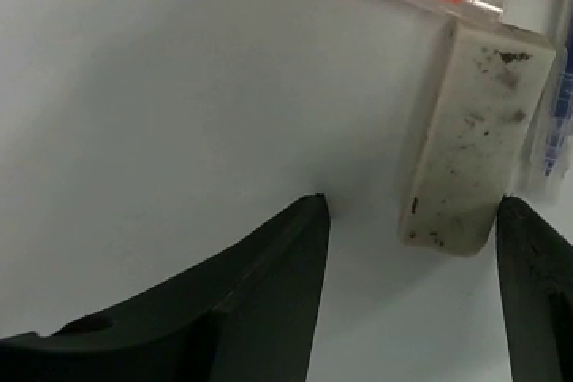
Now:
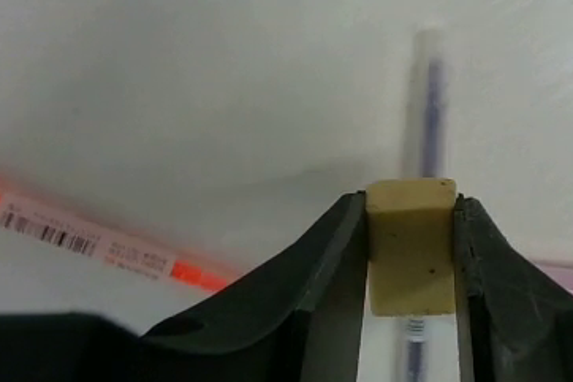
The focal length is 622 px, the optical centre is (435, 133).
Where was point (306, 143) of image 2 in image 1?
out of view
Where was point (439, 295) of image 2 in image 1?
moved
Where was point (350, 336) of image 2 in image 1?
on the gripper
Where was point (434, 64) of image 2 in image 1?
out of view
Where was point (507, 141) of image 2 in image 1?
out of view
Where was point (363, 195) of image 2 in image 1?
on the gripper
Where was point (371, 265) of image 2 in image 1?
on the gripper
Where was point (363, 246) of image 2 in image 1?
on the gripper
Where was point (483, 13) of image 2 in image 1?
out of view
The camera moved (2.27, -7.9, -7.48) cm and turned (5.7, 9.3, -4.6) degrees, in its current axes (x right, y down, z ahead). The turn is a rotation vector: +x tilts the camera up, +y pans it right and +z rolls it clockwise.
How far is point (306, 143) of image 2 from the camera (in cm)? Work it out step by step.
In image 1: out of view, so can't triangulate
Depth by eye ≈ 17.9 cm
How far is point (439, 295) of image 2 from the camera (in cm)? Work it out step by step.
In image 1: it moved, so can't triangulate
Depth by eye ≈ 15.1 cm
